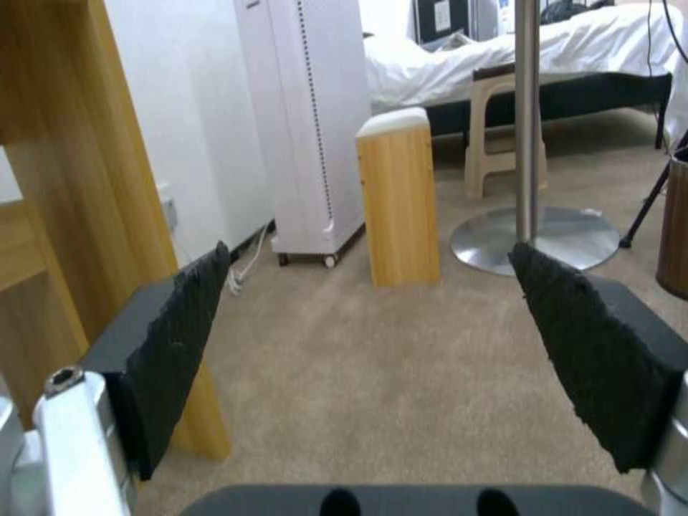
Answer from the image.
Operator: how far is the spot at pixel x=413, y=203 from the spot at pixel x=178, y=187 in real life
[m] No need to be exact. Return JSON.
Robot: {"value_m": 0.9}
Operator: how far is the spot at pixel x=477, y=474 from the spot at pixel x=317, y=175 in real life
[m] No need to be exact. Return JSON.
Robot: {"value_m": 0.9}
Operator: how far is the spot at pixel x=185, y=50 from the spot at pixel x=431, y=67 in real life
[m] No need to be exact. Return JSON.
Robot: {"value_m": 1.3}
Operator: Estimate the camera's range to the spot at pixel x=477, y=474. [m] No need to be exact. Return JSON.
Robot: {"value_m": 0.6}
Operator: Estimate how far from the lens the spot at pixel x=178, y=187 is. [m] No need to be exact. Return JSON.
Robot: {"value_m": 1.4}
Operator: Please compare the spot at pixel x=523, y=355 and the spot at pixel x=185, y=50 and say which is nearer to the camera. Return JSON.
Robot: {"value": "spot at pixel x=523, y=355"}
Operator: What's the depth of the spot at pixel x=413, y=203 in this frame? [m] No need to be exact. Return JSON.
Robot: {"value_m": 1.1}
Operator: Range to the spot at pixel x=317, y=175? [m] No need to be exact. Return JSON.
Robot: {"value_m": 1.3}
